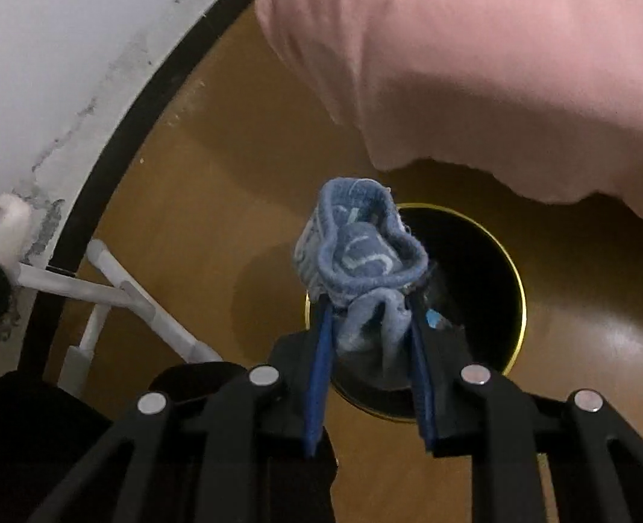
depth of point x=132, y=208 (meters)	0.849
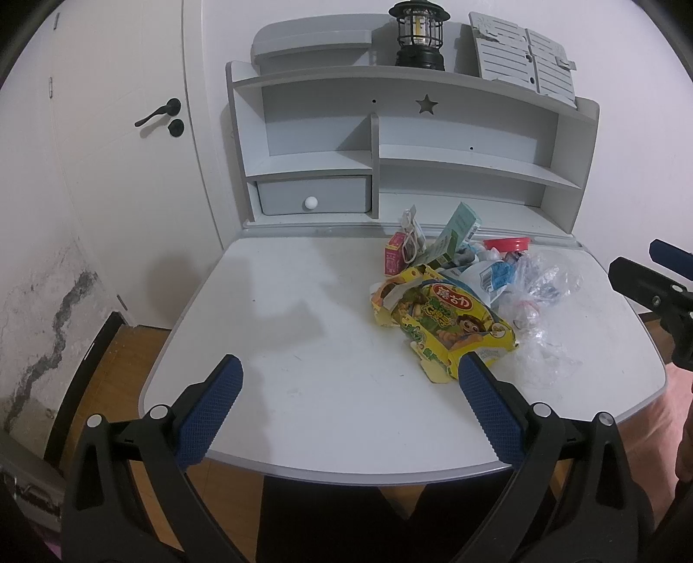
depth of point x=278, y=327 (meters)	0.307
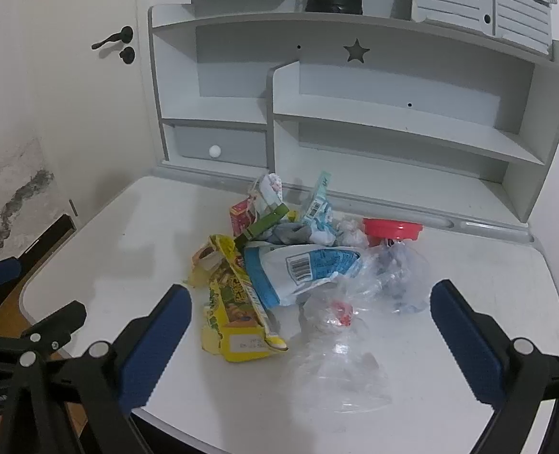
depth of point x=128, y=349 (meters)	0.072
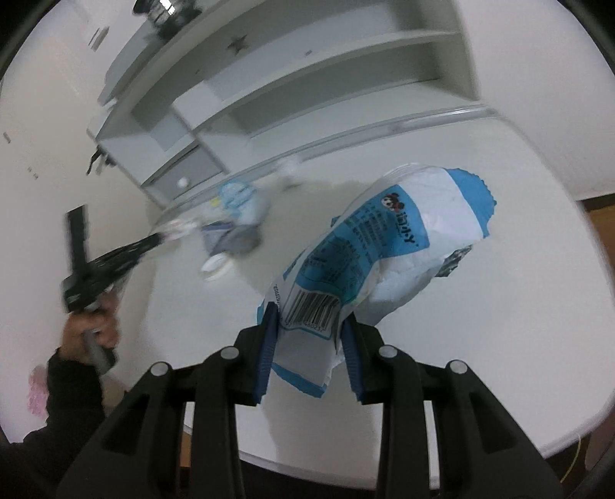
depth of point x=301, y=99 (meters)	0.427
